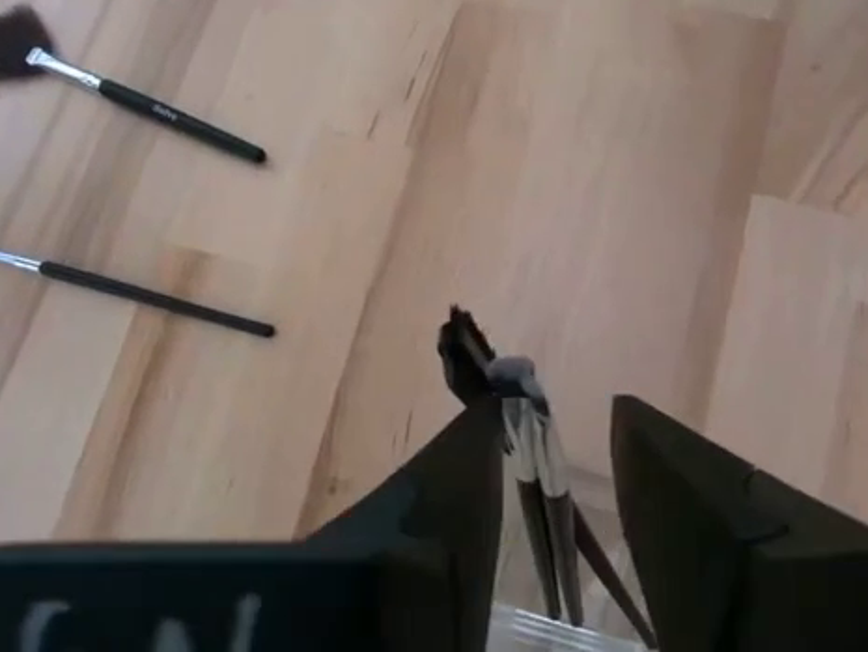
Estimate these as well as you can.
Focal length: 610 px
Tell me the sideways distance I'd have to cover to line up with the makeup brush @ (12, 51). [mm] Estimate: 232 millimetres left.
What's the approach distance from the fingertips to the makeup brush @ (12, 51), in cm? Still 19.6 centimetres.
